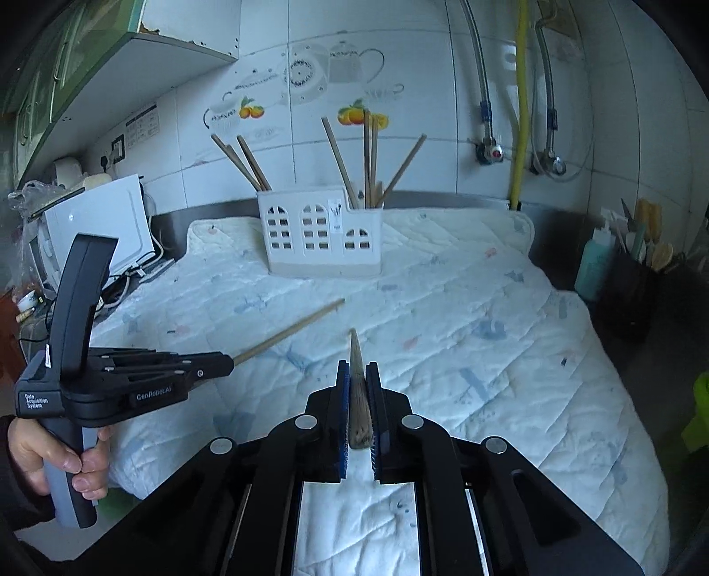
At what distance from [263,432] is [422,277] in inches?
12.68

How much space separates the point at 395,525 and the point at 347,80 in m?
0.638

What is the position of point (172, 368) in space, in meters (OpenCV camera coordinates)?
(-0.120, 0.045, 0.148)

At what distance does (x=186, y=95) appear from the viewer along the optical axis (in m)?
0.441

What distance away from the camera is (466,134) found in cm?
42.1

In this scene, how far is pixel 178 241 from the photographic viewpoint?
652 millimetres

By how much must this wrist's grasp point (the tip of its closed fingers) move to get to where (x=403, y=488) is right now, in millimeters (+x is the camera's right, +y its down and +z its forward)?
(32, 87, 18)

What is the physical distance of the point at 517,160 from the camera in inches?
16.08

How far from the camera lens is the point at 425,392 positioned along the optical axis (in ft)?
0.722

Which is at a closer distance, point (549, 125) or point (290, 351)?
point (290, 351)

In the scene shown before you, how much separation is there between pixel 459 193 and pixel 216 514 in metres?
0.571

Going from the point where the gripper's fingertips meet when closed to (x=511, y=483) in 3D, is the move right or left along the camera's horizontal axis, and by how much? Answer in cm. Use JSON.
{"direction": "right", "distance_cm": 3.8}

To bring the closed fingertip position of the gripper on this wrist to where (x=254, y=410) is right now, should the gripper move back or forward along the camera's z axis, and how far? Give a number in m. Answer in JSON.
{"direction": "forward", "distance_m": 0.082}

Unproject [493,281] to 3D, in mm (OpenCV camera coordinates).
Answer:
(223, -31, 392)

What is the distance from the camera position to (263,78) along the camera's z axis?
1.368ft

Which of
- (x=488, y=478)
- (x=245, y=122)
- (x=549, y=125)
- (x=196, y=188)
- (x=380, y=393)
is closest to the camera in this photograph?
(x=488, y=478)

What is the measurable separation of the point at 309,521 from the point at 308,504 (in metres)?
0.012

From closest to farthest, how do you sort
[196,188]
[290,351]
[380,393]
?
[380,393], [290,351], [196,188]

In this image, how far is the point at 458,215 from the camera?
474 mm

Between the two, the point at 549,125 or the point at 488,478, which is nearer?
the point at 488,478

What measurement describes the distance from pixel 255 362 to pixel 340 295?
0.157 metres

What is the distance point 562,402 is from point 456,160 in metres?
0.456

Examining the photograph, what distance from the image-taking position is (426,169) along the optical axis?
476 millimetres

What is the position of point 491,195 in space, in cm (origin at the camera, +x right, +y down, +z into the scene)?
(28.0, -21.5, 47.2)

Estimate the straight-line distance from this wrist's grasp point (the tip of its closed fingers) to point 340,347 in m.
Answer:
0.153

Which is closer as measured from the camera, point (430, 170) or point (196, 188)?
point (430, 170)

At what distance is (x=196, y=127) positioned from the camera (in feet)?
1.603
